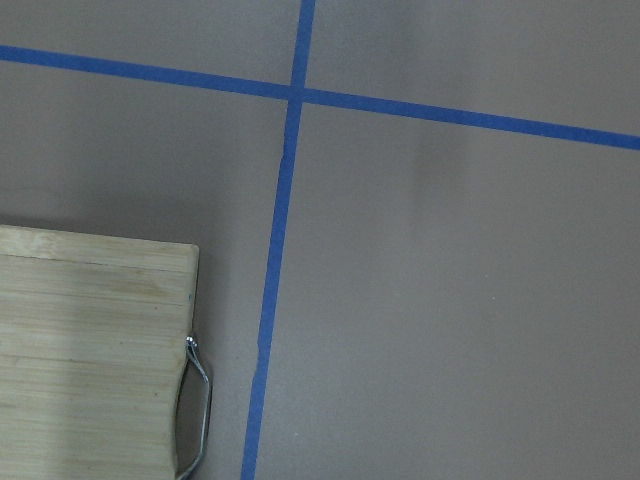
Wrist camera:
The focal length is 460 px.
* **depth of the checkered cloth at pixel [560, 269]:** Not in view.
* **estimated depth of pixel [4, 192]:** 32.0 cm.
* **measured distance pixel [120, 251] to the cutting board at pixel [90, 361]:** 7.7 cm.
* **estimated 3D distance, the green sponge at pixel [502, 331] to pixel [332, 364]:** Can't see any green sponge.
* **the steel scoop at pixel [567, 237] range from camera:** Can't see any steel scoop.
